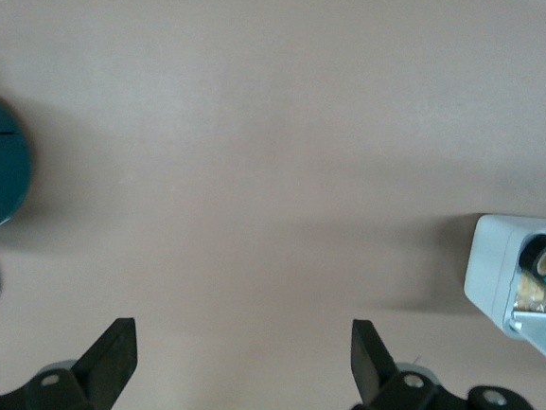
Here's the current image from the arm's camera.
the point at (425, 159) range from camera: 56 centimeters
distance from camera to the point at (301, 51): 53 centimeters
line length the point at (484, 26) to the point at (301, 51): 26 centimeters
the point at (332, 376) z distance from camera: 63 centimeters
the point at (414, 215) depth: 57 centimeters
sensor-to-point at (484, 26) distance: 52 centimeters
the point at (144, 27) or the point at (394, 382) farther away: the point at (144, 27)
